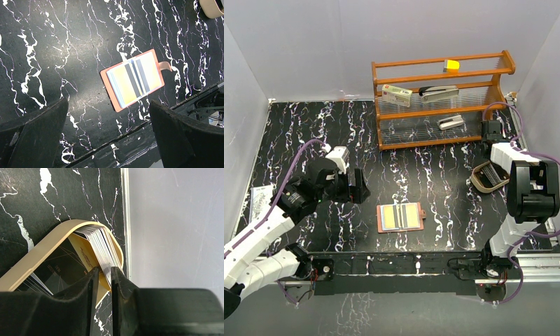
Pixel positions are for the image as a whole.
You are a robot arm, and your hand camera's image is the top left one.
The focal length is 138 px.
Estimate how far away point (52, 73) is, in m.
0.272
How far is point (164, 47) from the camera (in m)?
0.372
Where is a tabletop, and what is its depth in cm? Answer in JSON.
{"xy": [53, 52], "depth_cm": 26.9}
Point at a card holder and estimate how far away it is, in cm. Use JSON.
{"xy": [109, 91], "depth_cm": 31.5}
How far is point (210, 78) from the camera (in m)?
0.454
